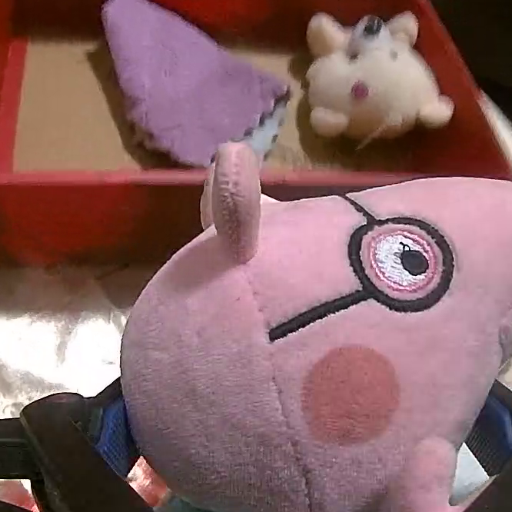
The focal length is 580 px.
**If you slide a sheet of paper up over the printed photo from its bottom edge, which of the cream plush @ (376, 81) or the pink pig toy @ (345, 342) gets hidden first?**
the pink pig toy

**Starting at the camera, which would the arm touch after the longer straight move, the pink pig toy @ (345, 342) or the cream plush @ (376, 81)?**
the cream plush

